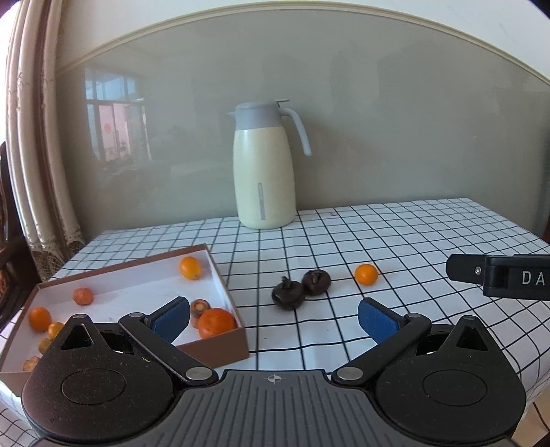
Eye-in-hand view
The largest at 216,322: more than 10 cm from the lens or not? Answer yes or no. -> Yes.
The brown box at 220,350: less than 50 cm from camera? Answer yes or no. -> Yes.
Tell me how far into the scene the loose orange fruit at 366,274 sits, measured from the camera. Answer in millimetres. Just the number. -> 330
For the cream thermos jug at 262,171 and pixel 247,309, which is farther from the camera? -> cream thermos jug at 262,171
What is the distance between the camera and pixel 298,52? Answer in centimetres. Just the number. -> 50
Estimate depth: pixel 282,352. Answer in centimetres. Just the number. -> 25
